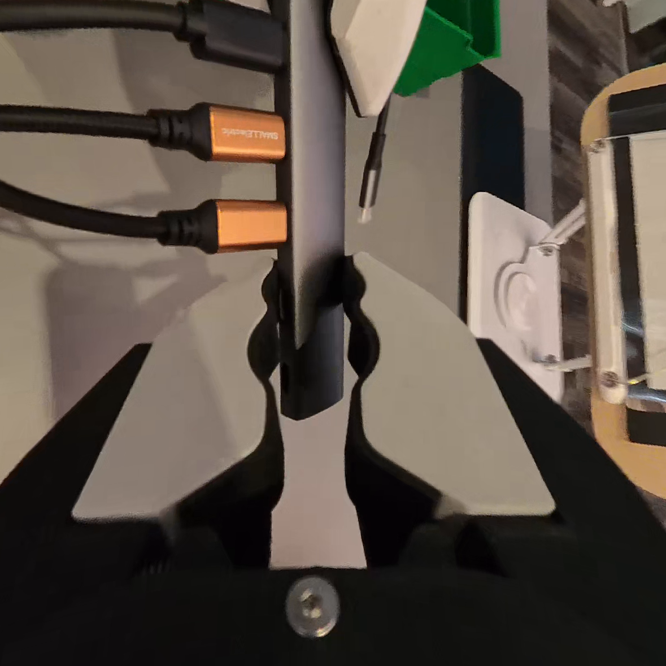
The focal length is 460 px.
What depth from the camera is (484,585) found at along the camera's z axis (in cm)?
5.6

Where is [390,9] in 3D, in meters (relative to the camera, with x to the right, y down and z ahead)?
(0.013, -0.076, 0.098)

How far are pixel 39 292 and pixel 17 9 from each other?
21.6 cm

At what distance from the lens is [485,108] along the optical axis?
0.520m

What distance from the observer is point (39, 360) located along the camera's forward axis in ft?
0.830

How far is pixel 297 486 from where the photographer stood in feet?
1.134

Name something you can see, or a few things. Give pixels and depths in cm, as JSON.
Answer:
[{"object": "metal plugs", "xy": [247, 134], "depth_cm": 9.9}, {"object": "slim hub", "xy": [314, 169], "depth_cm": 11.3}]

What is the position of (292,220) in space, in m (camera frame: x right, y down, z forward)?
(-0.011, -0.030, 0.112)

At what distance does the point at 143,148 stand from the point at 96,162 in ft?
0.105

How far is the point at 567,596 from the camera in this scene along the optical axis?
0.059 m

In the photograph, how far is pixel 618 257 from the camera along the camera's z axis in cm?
36.2

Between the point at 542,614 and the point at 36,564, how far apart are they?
61 mm

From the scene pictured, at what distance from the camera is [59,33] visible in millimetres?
261

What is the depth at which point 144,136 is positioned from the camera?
0.090 metres
